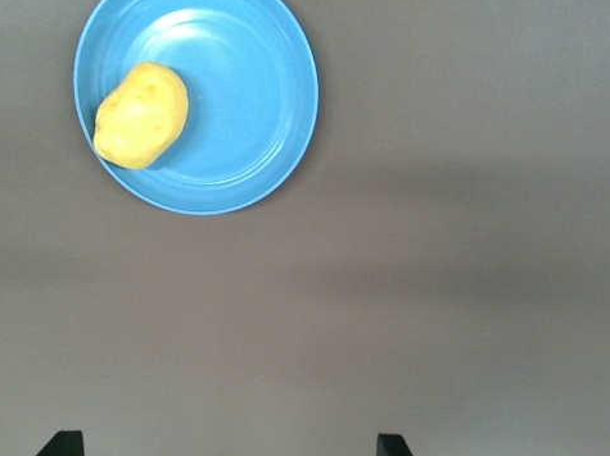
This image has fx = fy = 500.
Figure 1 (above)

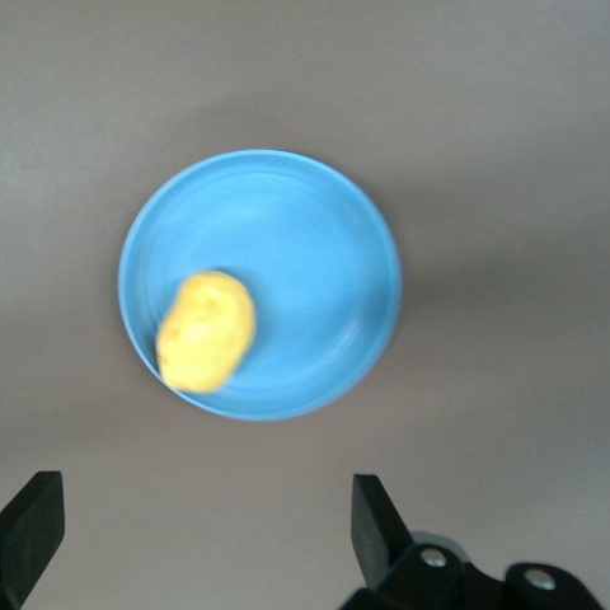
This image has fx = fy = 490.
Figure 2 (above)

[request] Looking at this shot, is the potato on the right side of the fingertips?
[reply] Nope
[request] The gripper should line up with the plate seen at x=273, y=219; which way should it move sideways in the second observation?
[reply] Right
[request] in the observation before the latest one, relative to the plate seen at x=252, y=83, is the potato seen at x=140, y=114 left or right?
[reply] Left
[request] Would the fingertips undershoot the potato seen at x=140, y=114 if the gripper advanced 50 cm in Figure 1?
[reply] Nope
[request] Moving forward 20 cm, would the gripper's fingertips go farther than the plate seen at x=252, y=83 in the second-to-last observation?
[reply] Nope
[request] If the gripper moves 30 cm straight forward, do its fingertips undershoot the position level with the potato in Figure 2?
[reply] Nope
